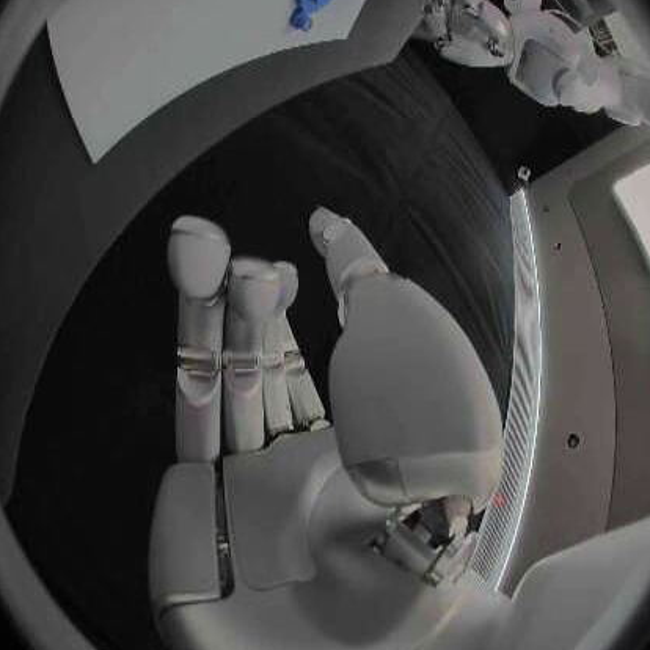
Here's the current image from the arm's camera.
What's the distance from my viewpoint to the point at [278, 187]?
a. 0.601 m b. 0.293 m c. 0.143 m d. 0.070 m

a

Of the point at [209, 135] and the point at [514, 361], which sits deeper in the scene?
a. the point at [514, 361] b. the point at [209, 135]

a

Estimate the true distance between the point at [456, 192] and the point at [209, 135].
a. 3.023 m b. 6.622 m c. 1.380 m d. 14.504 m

c

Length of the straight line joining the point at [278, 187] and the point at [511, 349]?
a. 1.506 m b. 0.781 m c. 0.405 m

a

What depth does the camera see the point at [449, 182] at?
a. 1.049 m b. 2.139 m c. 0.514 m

a

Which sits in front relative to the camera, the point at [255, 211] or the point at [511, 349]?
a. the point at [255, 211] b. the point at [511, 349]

a

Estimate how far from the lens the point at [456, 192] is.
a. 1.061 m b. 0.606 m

a

